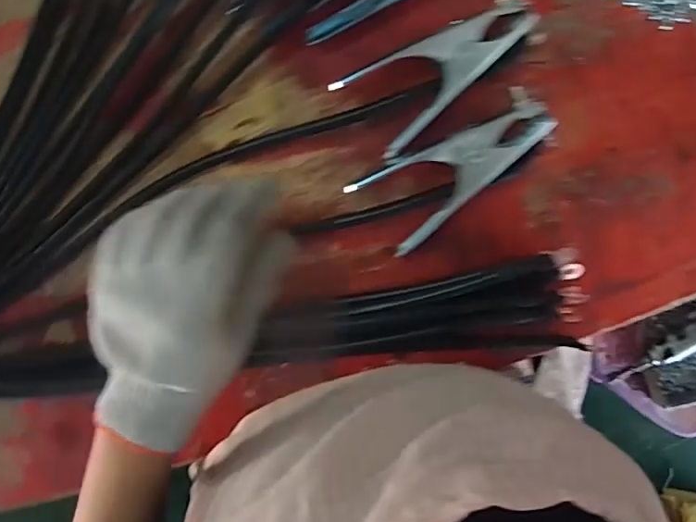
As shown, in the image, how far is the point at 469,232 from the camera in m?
0.38

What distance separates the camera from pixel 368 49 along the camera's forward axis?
356 millimetres

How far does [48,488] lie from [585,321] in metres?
0.50

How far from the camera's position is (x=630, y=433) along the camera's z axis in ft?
4.17

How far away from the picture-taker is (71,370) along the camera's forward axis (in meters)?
0.44

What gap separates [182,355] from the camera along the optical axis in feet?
0.93

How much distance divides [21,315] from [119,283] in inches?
8.04

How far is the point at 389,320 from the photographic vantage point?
0.37 m

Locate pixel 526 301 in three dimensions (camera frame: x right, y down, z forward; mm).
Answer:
(121, 25, 373)

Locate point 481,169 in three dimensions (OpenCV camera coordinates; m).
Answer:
(0.084, -0.059, 0.352)

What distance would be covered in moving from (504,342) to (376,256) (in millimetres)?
108

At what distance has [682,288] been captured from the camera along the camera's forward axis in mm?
368

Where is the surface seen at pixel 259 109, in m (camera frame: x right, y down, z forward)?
(-0.058, -0.104, 0.375)

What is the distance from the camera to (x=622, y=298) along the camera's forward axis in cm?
38.6

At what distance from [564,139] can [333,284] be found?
187 millimetres

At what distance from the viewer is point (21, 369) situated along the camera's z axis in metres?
0.44

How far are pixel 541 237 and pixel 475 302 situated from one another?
2.67 inches
